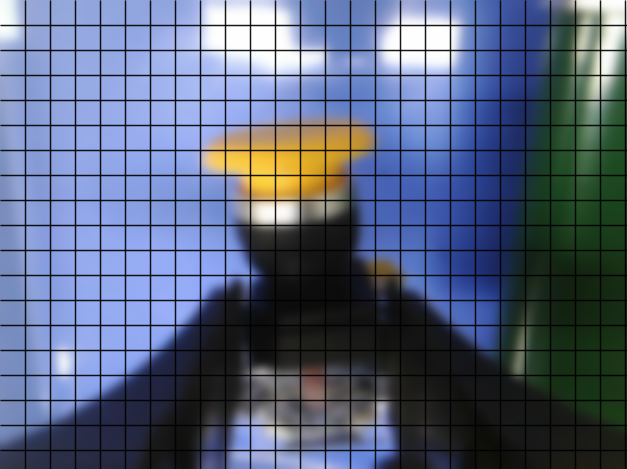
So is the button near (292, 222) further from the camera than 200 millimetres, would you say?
No
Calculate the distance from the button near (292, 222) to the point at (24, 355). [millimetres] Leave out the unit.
181
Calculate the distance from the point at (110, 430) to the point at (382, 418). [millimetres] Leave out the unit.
49
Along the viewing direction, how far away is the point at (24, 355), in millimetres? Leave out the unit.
222
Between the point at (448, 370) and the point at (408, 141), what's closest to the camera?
point at (448, 370)
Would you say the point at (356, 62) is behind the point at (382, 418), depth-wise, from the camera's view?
Yes
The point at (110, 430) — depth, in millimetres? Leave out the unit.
61
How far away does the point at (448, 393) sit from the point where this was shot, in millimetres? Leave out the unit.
71
